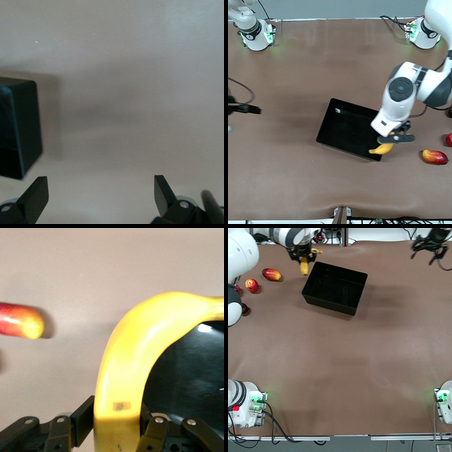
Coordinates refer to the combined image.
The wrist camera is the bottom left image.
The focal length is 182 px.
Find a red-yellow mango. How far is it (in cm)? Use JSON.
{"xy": [15, 320], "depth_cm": 32.8}
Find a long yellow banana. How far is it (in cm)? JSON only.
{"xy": [134, 359], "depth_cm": 12.0}
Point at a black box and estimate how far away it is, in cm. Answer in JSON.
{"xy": [218, 377], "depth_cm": 33.3}
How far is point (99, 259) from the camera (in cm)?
34.8
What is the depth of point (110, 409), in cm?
12.3
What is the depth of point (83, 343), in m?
0.367
